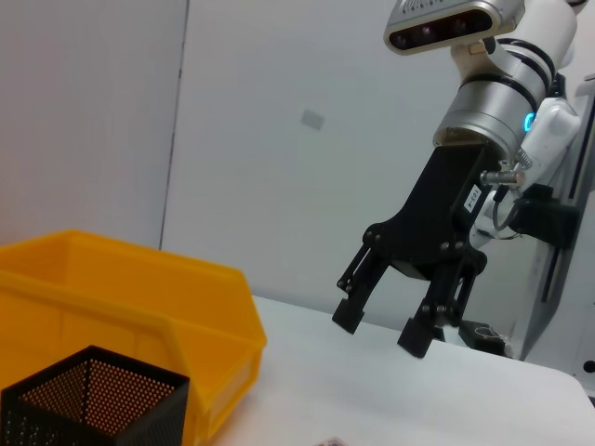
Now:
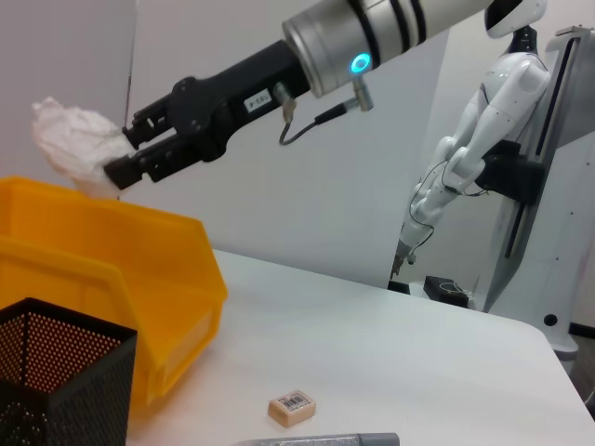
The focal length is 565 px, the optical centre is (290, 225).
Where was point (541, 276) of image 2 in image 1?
[579, 321]
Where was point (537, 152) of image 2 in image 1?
[571, 196]
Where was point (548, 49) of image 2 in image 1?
[578, 94]
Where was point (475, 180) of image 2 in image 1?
[508, 224]
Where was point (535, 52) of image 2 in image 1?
[564, 97]
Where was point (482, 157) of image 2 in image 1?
[515, 201]
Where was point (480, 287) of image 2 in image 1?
[516, 332]
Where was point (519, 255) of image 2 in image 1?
[555, 300]
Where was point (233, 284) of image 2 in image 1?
[270, 330]
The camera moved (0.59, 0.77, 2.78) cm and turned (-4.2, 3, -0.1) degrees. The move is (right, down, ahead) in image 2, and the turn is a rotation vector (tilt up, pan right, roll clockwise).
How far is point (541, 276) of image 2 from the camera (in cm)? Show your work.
Match in image 1: (579, 321)
Lens distortion: small
With the camera's turn undone = (579, 321) rotated by (4.2, -3, 0.1) degrees = (540, 277)
Shift in x = 540 - 541 = -1 px, too small to triangulate
Depth ≈ 187.2 cm
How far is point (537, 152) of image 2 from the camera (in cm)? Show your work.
Match in image 1: (571, 196)
Lens distortion: small
With the camera's turn undone = (571, 196) rotated by (4.2, -3, 0.1) degrees = (537, 156)
Shift in y = 156 - 152 = 4 px, too small to triangulate
Depth ≈ 185.6 cm
